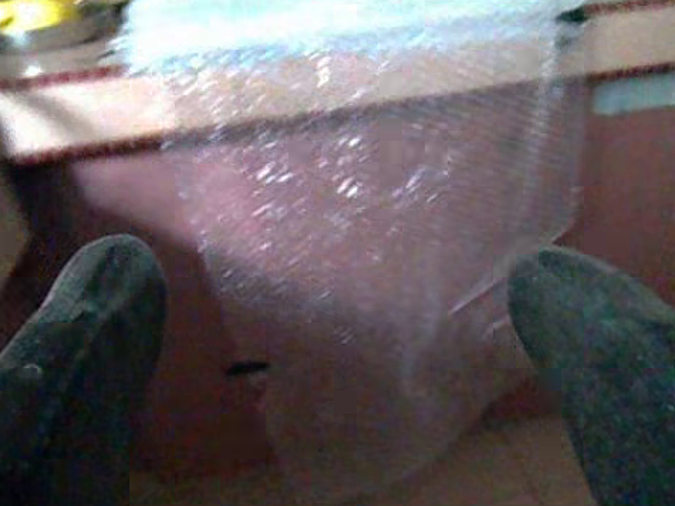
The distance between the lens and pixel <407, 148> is 24.6 inches.
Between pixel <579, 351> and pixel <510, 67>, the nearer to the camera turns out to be pixel <579, 351>.
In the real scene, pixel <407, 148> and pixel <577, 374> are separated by 21.9 inches, point to point.
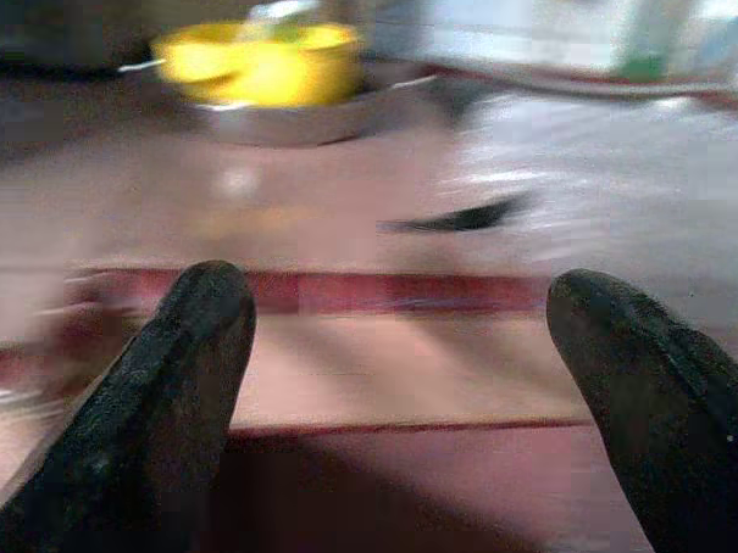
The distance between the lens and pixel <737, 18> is 24.8 inches.
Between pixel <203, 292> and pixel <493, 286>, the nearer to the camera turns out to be pixel <203, 292>.
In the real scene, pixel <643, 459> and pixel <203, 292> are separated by 2.9 inches, point to point.
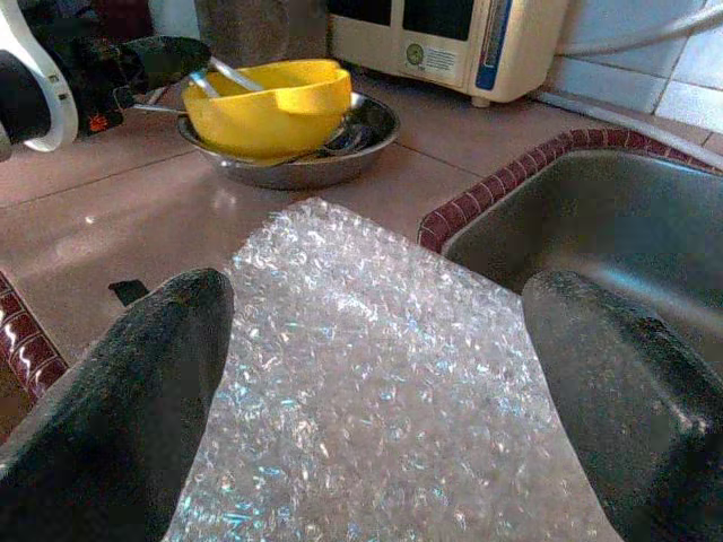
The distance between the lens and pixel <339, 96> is 11.6 inches.
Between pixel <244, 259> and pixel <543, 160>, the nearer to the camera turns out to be pixel <244, 259>.
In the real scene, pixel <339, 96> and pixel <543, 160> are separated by 7.7 inches, point to point.
